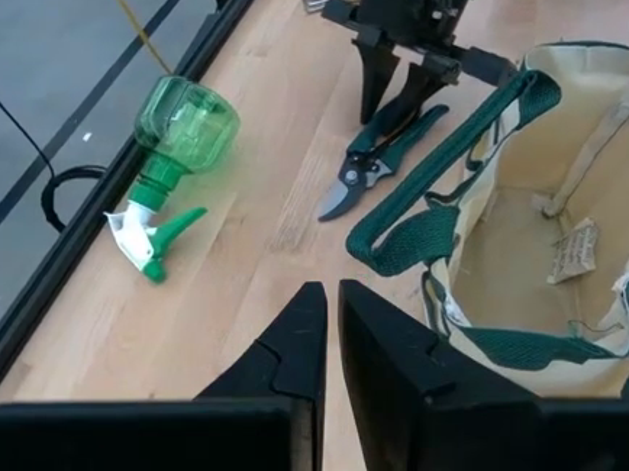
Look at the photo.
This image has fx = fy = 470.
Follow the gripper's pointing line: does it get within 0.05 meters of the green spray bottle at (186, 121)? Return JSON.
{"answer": false}
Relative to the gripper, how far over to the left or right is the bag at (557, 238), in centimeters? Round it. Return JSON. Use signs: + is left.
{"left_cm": -20}
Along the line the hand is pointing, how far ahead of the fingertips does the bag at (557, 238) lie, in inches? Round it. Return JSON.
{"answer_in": 9}
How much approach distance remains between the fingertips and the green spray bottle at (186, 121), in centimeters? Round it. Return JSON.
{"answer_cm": 32}
